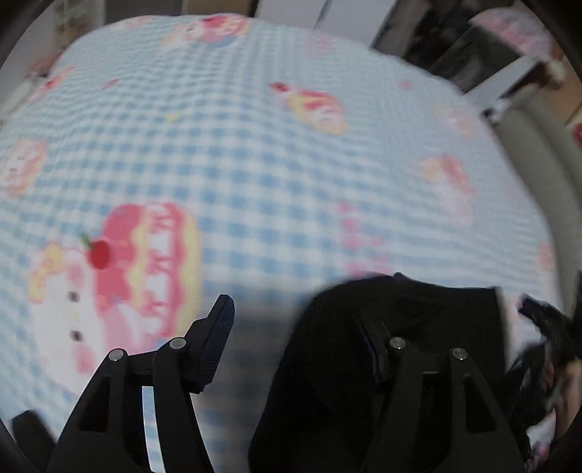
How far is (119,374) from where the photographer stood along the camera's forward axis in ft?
0.172

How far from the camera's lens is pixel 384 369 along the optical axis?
0.070 metres

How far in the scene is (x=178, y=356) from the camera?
0.069 meters
